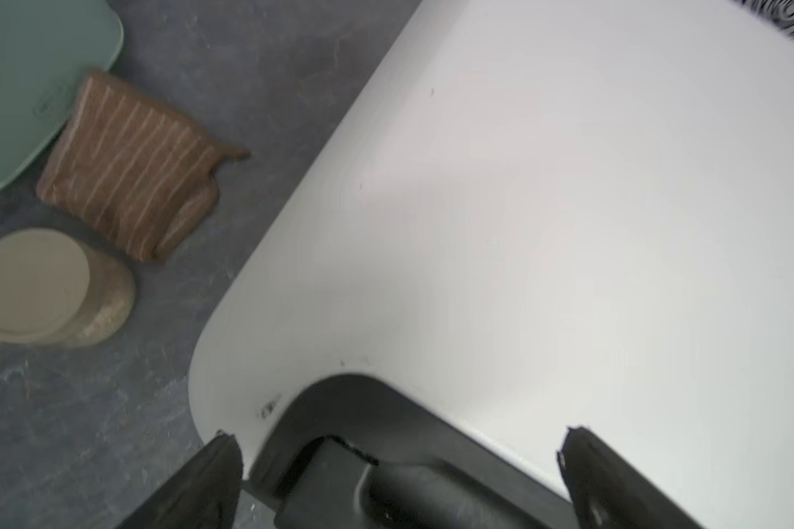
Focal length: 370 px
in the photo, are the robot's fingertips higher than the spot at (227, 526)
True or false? True.
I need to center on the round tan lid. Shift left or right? Relative to the gripper, the round tan lid is on the left.
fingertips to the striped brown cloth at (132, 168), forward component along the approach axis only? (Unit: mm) In the pointing direction, the distance still to close between the jaws and the striped brown cloth is 281 millimeters.
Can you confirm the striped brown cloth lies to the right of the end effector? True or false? False
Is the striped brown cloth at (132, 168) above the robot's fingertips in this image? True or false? True.
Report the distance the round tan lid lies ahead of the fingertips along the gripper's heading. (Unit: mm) The approach depth from the fingertips to the round tan lid is about 166 millimeters.
